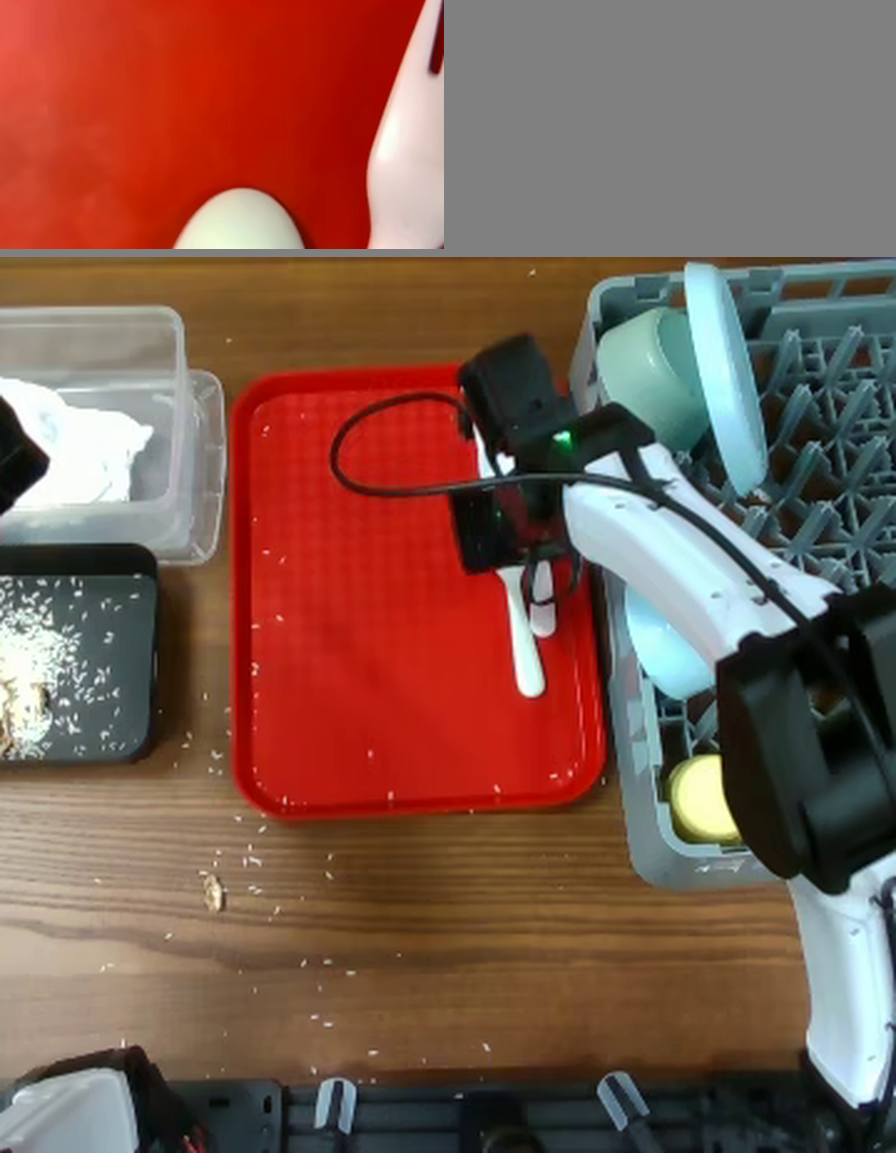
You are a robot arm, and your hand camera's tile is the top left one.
- camera-to-surface at (263, 39) distance: 119 millimeters
- the surface at (405, 15) distance from lens: 118 millimeters
- camera-to-surface at (258, 51) distance: 119 millimeters
